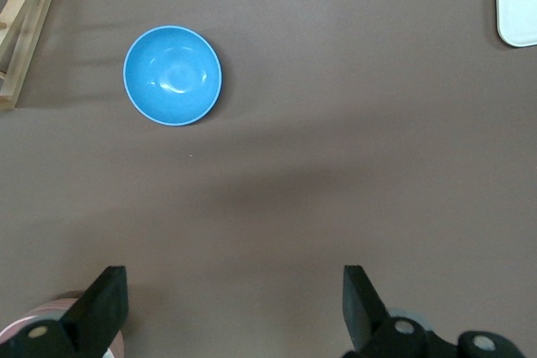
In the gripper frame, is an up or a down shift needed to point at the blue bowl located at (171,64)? Up
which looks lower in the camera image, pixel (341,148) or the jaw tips The jaw tips
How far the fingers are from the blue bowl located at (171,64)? About 41.6 centimetres
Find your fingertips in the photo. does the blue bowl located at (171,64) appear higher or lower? Higher
